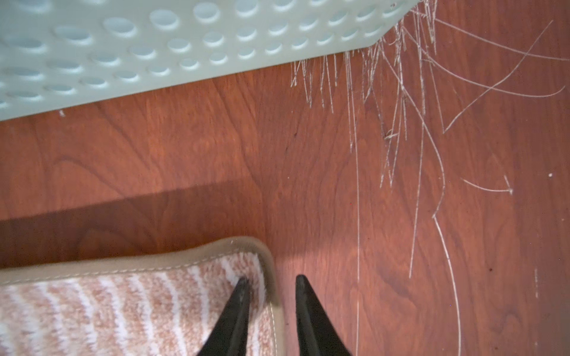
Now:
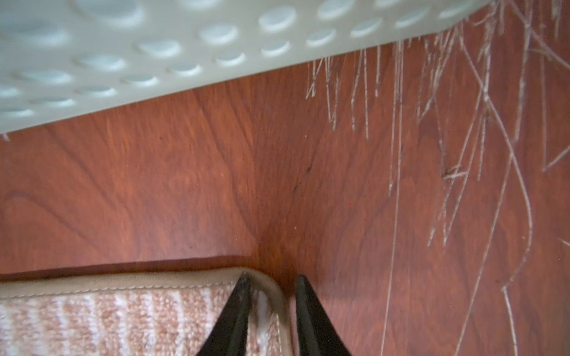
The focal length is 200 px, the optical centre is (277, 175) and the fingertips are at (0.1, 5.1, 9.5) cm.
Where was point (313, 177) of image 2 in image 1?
[298, 140]
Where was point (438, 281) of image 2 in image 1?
[390, 213]
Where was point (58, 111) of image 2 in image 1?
[102, 91]
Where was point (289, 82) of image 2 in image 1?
[279, 76]
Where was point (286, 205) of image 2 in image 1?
[281, 161]
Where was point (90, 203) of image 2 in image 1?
[128, 164]
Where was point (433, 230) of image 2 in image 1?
[382, 176]
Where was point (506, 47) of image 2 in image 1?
[409, 58]
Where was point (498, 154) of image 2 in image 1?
[415, 123]
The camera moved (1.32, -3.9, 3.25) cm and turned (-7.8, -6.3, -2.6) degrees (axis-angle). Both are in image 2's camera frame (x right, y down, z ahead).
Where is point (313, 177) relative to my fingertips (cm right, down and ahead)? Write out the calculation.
In image 1: (298, 140)
Lens distortion: small
Without the rotation = (298, 140) rotated by (7.8, 6.3, 2.6) degrees = (324, 112)
Parallax in y = 112 − 177 = -65 px
Pixels from centre = 112 − 175 = -63 px
Depth = (focal length × move down − pixels from centre × move ahead) ÷ parallax = (200 × (-3.9) − (-63) × 3.25) ÷ (-65) = (-780 − (-204.75)) ÷ (-65) = -575.25 ÷ (-65) = 8.8 cm
Right of the camera = (x − centre x) × depth ÷ focal length = (313 − 277) × 8.8 ÷ 200 = 1.6 cm
Down from the camera = (y − centre y) × depth ÷ focal length = (177 − 175) × 8.8 ÷ 200 = 0.1 cm
Offset = (right, down, depth) − fingertips = (1.6, 0.1, 8.8) − (0.1, 5.1, 9.5) = (1.5, -5.0, -0.7) cm
If I closed now, would that point be between the fingertips? no
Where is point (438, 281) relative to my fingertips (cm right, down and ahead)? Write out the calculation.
In image 1: (390, 213)
Lens distortion: small
Without the rotation = (390, 213) rotated by (7.8, 6.3, 2.6) degrees = (417, 193)
Parallax in y = 193 − 281 = -88 px
Pixels from centre = 193 − 175 = 18 px
Depth = (focal length × move down − pixels from centre × move ahead) ÷ parallax = (200 × (-3.9) − 18 × 3.25) ÷ (-88) = (-780 − 58.5) ÷ (-88) = -838.5 ÷ (-88) = 9.5 cm
Right of the camera ≈ 7.7 cm
Down from the camera ≈ 4.7 cm
Offset = (right, down, depth) − fingertips = (7.7, 4.7, 9.5) − (0.1, 5.1, 9.5) = (7.6, -0.4, 0.0) cm
If I closed now, would that point be between the fingertips? no
